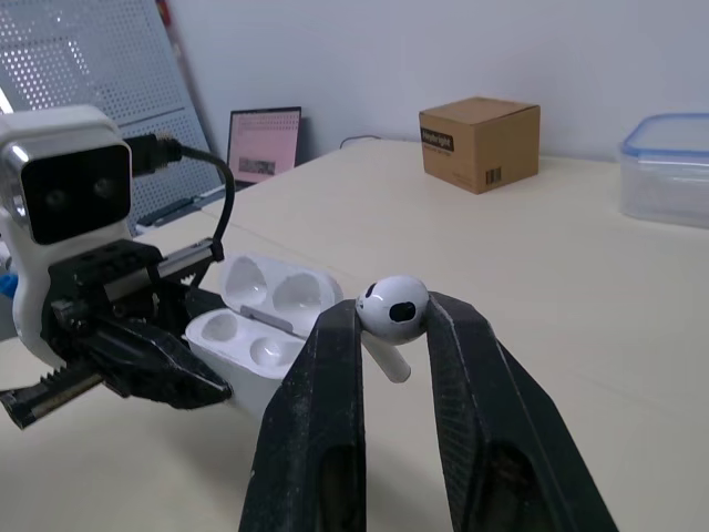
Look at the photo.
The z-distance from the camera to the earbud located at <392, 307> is 9.5 cm.
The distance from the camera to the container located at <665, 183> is 40.5 cm.
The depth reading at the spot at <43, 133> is 15.4 cm.
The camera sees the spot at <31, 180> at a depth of 14.9 cm.
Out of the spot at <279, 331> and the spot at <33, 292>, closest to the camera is the spot at <279, 331>.
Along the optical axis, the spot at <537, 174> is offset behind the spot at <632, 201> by 16.3 cm.
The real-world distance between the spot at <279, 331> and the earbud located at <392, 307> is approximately 5.1 cm.
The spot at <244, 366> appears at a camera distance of 11.9 cm.
